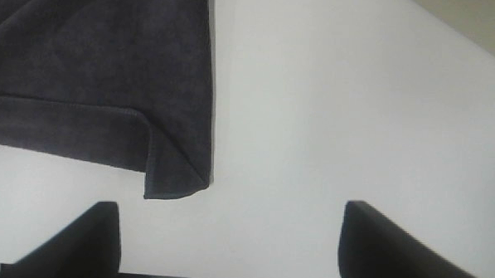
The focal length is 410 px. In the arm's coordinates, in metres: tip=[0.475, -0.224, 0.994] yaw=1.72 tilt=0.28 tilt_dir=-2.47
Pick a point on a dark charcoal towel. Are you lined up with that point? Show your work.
Dark charcoal towel: at (89, 56)
Spot straight below the gripper: (263, 123)
Gap right in the image ≈ -0.164 m
Gap up in the image ≈ 0.058 m
Image right, in the arm's axes = (cos(yaw), sin(yaw)) = (cos(1.72), sin(1.72)) = (-0.149, 0.989)
Image up, in the arm's axes = (-sin(yaw), cos(yaw)) = (-0.989, -0.149)
Move = gap right × image right + gap up × image up = -0.164 × (-0.149, 0.989) + 0.058 × (-0.989, -0.149) = (-0.033, -0.171) m
Target = tip + move = (0.475, -0.224) + (-0.033, -0.171) = (0.442, -0.395) m
Length of the move = √((-0.033)² + (-0.171)²) = 0.174 m
Lined up (within 0.02 m)? 0.174 ≥ 0.02, so no
